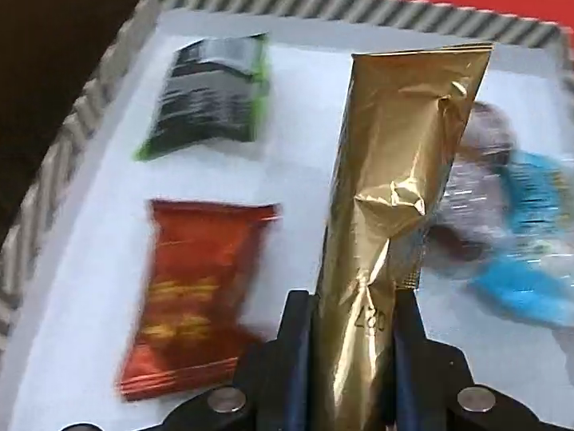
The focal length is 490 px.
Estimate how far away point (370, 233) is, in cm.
11.2
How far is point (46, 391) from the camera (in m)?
0.144
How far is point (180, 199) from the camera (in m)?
0.201
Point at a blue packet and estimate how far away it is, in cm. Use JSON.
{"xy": [533, 245], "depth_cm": 17.3}
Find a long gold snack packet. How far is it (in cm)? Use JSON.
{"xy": [382, 229], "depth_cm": 11.2}
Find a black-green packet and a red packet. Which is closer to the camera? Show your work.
Black-green packet: pixel (214, 101), depth: about 19.9 cm
Red packet: pixel (194, 293), depth: about 14.8 cm
Compare the depths: 14.8 < 19.9
Answer: red packet
